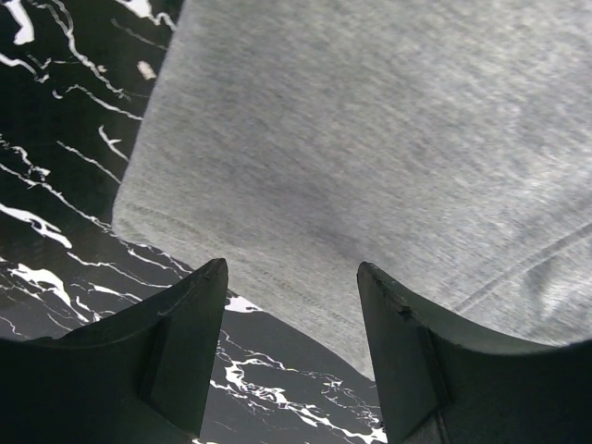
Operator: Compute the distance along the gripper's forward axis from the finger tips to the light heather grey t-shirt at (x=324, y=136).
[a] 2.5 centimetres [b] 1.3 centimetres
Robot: [a] 2.5 centimetres
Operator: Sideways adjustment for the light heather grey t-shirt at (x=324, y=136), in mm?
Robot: right: 11 millimetres
